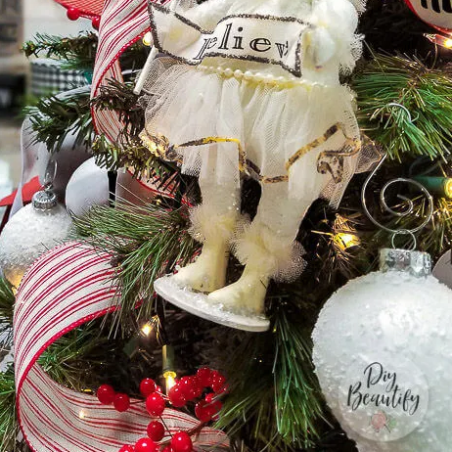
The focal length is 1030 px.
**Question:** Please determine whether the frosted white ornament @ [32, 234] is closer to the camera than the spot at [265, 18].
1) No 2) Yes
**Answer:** 1) No

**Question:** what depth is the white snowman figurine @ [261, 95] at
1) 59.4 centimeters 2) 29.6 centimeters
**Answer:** 1) 59.4 centimeters

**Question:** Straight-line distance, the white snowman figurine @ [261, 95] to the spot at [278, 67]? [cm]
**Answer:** 1.9 centimeters

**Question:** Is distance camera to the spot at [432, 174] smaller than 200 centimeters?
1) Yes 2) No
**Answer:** 1) Yes

